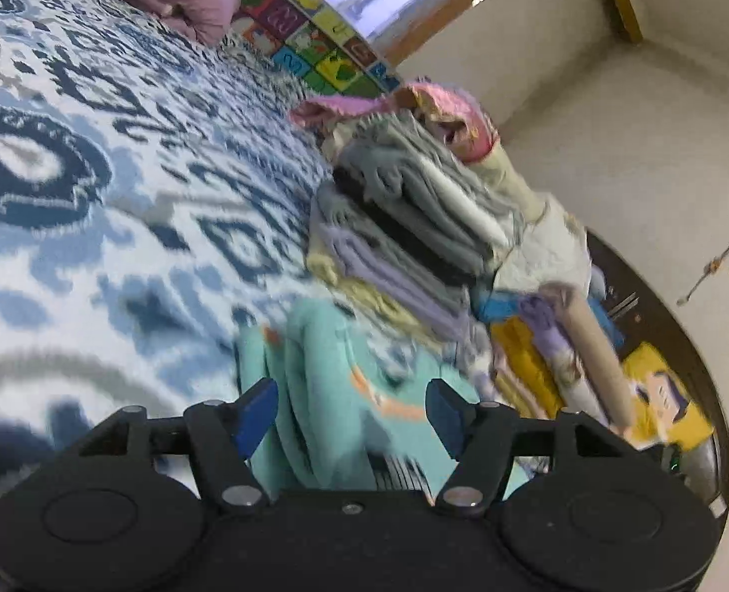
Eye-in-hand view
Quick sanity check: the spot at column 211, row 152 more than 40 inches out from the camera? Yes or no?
no
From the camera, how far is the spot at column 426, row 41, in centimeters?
About 149.4 centimeters from the camera.
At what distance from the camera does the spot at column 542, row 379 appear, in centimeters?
Estimated at 49.4 centimeters.
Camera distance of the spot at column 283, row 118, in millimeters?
I'd say 935 millimeters.
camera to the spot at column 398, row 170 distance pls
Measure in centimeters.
37.3 centimeters from the camera.
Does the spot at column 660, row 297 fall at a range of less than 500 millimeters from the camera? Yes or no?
no
